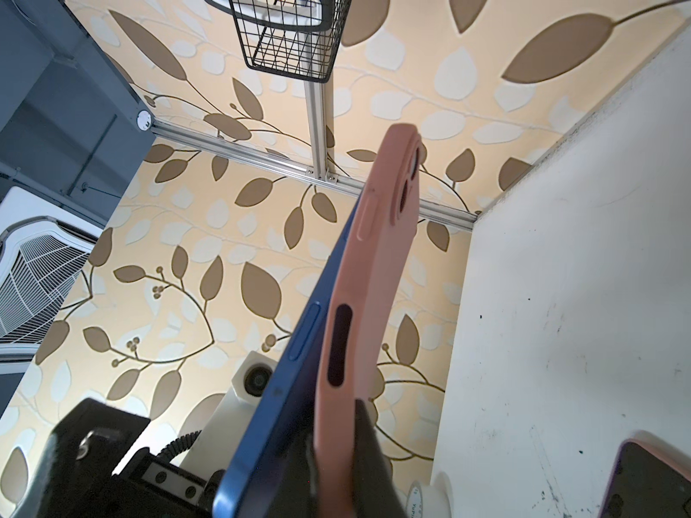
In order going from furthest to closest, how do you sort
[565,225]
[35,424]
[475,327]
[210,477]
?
[35,424] > [475,327] > [565,225] > [210,477]

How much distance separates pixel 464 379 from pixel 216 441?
47.8 centimetres

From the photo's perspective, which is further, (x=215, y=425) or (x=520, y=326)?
(x=520, y=326)

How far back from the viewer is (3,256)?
4.770ft

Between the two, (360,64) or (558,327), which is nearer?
(558,327)

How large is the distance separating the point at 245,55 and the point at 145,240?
66.8 centimetres

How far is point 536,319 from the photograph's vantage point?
398 mm

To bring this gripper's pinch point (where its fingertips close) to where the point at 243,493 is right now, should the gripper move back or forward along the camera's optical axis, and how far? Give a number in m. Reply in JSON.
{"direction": "back", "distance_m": 0.024}

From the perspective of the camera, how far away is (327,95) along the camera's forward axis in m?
0.554

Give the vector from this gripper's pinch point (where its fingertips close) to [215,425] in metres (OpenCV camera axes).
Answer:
(-0.086, 0.060, 0.106)

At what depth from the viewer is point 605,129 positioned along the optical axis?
0.370 metres

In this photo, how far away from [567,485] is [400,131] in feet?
1.179

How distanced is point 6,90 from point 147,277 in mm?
1806

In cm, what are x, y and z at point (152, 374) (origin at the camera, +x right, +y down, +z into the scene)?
(-46.1, 25.7, 67.9)

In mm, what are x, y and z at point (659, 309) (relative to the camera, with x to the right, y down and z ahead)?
(256, 38, 248)

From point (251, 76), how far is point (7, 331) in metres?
2.092

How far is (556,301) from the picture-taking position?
0.373 m

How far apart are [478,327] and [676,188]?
1.130ft

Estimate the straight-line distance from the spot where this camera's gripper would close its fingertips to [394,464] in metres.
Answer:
0.681

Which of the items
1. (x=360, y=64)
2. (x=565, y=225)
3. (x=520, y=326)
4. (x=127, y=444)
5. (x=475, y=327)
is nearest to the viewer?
(x=127, y=444)

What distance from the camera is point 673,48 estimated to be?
30.3 centimetres

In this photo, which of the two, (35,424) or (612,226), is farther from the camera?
(35,424)

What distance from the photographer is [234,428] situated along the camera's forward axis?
0.201 metres

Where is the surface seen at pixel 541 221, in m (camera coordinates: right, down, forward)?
(0.295, -0.054, 0.449)

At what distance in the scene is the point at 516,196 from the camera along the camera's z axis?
55.3cm

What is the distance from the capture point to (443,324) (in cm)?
73.9

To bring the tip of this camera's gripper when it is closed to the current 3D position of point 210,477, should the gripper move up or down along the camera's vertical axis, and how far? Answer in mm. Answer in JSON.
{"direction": "down", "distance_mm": 84}
